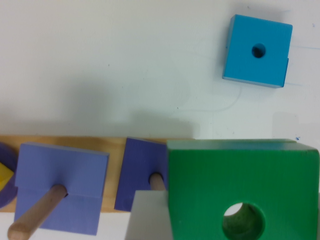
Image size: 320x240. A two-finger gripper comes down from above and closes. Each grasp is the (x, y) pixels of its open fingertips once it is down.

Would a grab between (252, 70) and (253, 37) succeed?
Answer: No

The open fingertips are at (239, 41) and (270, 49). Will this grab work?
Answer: No

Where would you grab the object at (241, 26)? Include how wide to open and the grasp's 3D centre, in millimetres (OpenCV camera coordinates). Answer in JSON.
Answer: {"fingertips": [[217, 47], [290, 60]], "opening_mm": 90, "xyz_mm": [112, -78, 369]}

